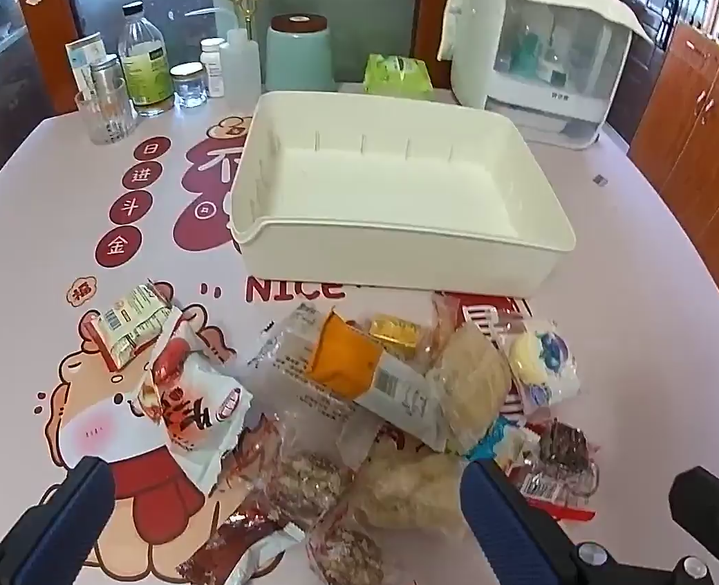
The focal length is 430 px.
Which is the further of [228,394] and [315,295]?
[315,295]

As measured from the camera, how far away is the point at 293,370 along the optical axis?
0.954ft

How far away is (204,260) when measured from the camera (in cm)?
40.8

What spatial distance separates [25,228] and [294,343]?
1.361 ft

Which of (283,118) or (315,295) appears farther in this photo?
(283,118)

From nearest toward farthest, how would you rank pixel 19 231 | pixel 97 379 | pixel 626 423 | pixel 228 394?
pixel 228 394, pixel 97 379, pixel 626 423, pixel 19 231

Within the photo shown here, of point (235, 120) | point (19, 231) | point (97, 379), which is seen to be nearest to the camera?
point (97, 379)

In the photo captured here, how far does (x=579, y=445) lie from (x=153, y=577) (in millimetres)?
348

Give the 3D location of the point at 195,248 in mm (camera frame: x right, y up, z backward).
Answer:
(-168, 49, -418)

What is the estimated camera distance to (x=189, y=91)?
60.5 cm

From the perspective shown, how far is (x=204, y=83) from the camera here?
0.61 metres

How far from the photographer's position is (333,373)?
0.860ft

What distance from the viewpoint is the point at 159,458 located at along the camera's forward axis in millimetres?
280

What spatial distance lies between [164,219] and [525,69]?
54.9cm

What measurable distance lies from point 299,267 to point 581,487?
31.9 cm

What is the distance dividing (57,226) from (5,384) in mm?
222

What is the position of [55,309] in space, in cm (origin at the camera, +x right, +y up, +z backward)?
(-30.5, -1.0, -35.2)

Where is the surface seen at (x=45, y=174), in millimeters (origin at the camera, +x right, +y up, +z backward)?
(-457, 196, -496)

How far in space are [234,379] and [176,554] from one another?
136mm

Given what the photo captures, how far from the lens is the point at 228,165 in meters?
0.51

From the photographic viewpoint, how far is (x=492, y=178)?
1.787 ft

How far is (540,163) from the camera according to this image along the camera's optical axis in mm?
609
